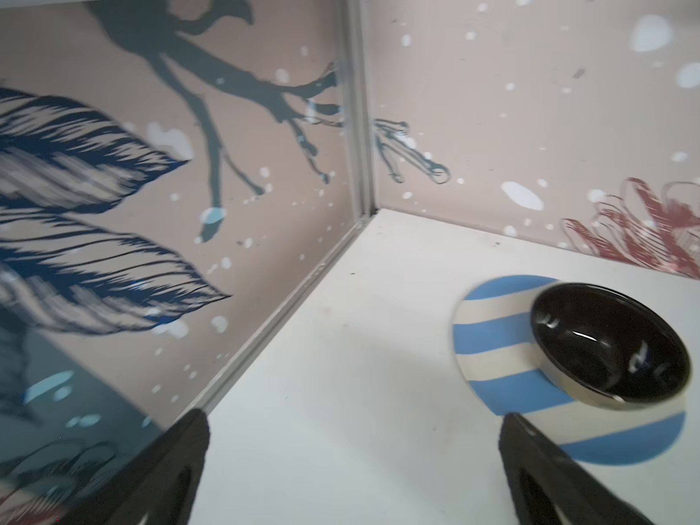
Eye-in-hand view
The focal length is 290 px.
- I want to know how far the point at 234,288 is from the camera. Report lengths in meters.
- 0.386 m
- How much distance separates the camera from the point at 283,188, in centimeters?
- 41.1 cm
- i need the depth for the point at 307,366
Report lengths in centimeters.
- 33.7 cm
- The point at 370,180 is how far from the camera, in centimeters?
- 54.6 cm
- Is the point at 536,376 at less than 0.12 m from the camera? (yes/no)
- no
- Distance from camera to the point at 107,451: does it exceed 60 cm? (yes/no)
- no
